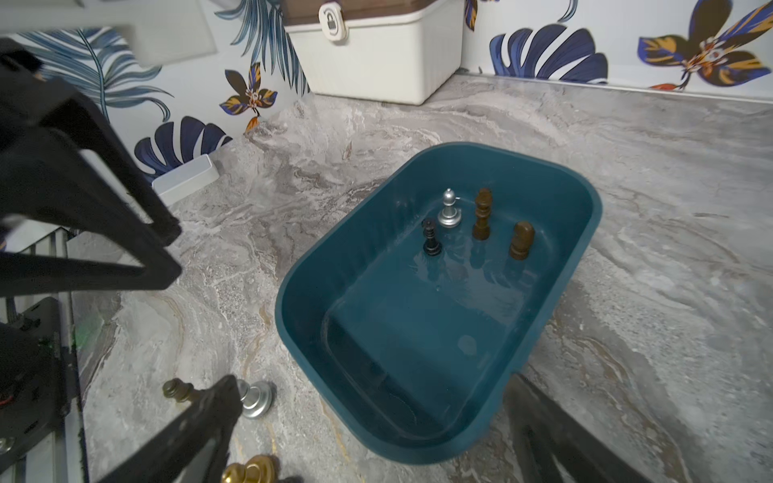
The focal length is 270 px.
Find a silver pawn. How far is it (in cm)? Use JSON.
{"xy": [449, 217], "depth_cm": 29.0}
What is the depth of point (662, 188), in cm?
27.7
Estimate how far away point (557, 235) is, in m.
0.246
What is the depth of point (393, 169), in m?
0.390
